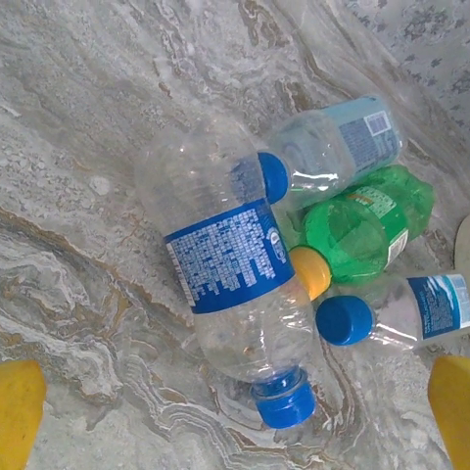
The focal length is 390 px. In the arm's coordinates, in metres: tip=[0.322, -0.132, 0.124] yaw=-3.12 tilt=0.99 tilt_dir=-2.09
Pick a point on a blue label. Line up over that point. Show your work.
Blue label: at (229, 257)
Going straight down, the gripper lands at: (89, 378)
Gap right in the image ~ 0.038 m
Gap up in the image ~ 0.051 m
Image right, in the arm's axes = (cos(yaw), sin(yaw)) = (cos(-3.12), sin(-3.12)) = (-1.000, -0.022)
Image up, in the arm's axes = (-sin(yaw), cos(yaw)) = (0.022, -1.000)
Move = gap right * image right + gap up * image up = 0.038 * (-1.000, -0.022) + 0.051 * (0.022, -1.000) = (-0.037, -0.052) m
Target = tip + move = (0.322, -0.132) + (-0.037, -0.052) = (0.285, -0.184) m
Distance to move = sqrt((-0.037)**2 + (-0.052)**2) = 0.064 m
Lined up before the move (within 0.02 m)? 0.064 >= 0.02, so no
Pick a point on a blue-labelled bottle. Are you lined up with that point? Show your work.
Blue-labelled bottle: at (199, 180)
Going straight down, the gripper lands at: (89, 378)
Gap right in the image ~ 0.021 m
Gap up in the image ~ 0.084 m
Image right, in the arm's axes = (cos(yaw), sin(yaw)) = (cos(-3.12), sin(-3.12)) = (-1.000, -0.022)
Image up, in the arm's axes = (-sin(yaw), cos(yaw)) = (0.022, -1.000)
Move = gap right * image right + gap up * image up = 0.021 * (-1.000, -0.022) + 0.084 * (0.022, -1.000) = (-0.019, -0.084) m
Target = tip + move = (0.322, -0.132) + (-0.019, -0.084) = (0.303, -0.216) m
Distance to move = sqrt((-0.019)**2 + (-0.084)**2) = 0.086 m
Lined up (within 0.02 m)? 0.086 >= 0.02, so no
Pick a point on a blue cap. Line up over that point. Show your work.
Blue cap: at (345, 318)
Going straight down, the gripper lands at: (89, 378)
Gap right in the image ~ 0.135 m
Gap up in the image ~ 0.034 m
Image right, in the arm's axes = (cos(yaw), sin(yaw)) = (cos(-3.12), sin(-3.12)) = (-1.000, -0.022)
Image up, in the arm's axes = (-sin(yaw), cos(yaw)) = (0.022, -1.000)
Move = gap right * image right + gap up * image up = 0.135 * (-1.000, -0.022) + 0.034 * (0.022, -1.000) = (-0.134, -0.037) m
Target = tip + move = (0.322, -0.132) + (-0.134, -0.037) = (0.188, -0.169) m
Distance to move = sqrt((-0.134)**2 + (-0.037)**2) = 0.139 m
Lined up before the move (within 0.02 m)? 0.139 >= 0.02, so no
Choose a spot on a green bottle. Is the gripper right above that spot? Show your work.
Green bottle: at (357, 230)
Going straight down, the gripper lands at: (89, 378)
Gap right in the image ~ 0.134 m
Gap up in the image ~ 0.085 m
Image right, in the arm's axes = (cos(yaw), sin(yaw)) = (cos(-3.12), sin(-3.12)) = (-1.000, -0.022)
Image up, in the arm's axes = (-sin(yaw), cos(yaw)) = (0.022, -1.000)
Move = gap right * image right + gap up * image up = 0.134 * (-1.000, -0.022) + 0.085 * (0.022, -1.000) = (-0.132, -0.088) m
Target = tip + move = (0.322, -0.132) + (-0.132, -0.088) = (0.190, -0.220) m
Distance to move = sqrt((-0.132)**2 + (-0.088)**2) = 0.159 m
Lined up (within 0.02 m)? 0.159 >= 0.02, so no
